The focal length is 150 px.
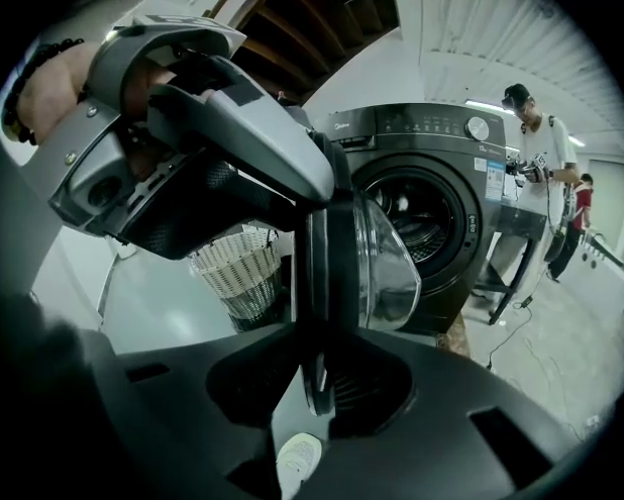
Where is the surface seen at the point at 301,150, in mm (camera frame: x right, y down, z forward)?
(-5, -49, 67)

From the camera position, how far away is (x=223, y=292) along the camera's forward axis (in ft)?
1.71

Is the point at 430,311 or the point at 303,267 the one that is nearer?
the point at 303,267

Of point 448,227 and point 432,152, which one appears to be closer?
point 432,152

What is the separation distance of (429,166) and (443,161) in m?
0.04

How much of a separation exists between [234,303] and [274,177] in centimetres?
62.1

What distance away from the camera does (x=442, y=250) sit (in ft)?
1.42

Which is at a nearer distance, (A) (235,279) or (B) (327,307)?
(B) (327,307)

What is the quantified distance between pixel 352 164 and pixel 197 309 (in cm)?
115.0

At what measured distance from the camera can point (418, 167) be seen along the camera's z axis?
34.5cm

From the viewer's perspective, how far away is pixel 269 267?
0.63 metres

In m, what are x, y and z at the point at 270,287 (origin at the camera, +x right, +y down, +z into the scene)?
(-0.187, 0.168, 0.663)

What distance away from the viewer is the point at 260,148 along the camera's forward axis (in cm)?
5.7

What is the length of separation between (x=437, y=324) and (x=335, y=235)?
2.422 feet

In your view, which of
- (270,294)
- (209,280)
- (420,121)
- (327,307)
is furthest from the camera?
(270,294)

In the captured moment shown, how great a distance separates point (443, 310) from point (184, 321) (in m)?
1.35

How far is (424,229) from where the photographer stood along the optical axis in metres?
0.76

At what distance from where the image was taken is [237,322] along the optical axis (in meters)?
0.63

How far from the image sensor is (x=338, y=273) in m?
0.10

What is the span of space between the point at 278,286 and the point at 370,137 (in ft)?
2.29

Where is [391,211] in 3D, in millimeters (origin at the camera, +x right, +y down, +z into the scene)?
(460, -222, 816)

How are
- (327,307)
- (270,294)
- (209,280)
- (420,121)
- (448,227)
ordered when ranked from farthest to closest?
(270,294), (209,280), (448,227), (420,121), (327,307)

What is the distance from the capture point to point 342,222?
10.0cm
